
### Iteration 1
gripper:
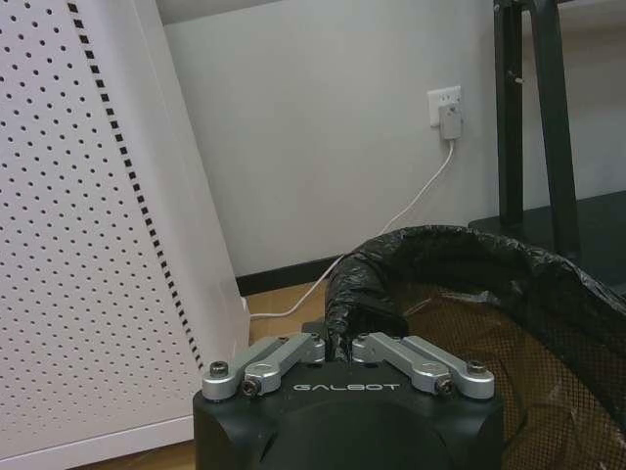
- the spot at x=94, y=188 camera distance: 17 inches

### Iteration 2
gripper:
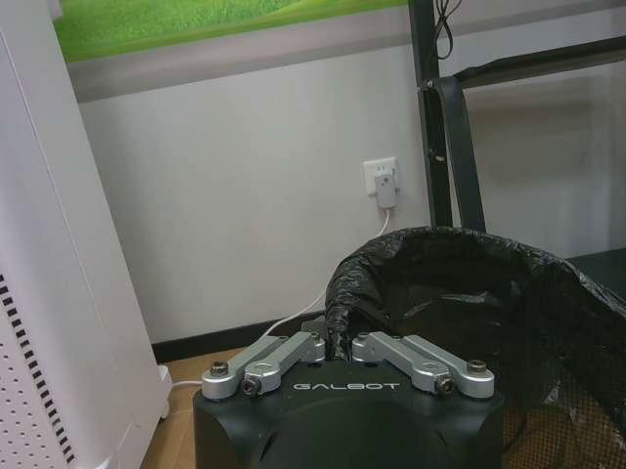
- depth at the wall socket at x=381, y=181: 37 inches
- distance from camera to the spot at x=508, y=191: 40 inches
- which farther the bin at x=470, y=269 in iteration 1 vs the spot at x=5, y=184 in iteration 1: The spot at x=5, y=184 in iteration 1

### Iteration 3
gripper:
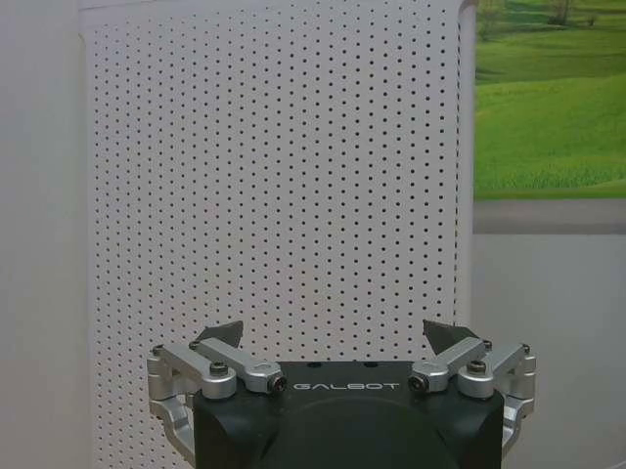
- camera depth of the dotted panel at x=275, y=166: 20 inches
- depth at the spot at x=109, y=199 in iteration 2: 37 inches
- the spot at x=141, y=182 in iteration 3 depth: 21 inches
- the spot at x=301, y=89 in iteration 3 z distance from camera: 19 inches
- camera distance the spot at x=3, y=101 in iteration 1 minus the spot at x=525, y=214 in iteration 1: -24 inches
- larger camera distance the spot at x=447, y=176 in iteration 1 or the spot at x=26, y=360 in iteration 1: The spot at x=447, y=176 in iteration 1
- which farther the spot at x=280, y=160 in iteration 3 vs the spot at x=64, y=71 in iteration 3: The spot at x=64, y=71 in iteration 3
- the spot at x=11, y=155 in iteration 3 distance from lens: 25 inches
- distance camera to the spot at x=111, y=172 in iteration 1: 17 inches
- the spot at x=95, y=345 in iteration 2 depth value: 22 inches
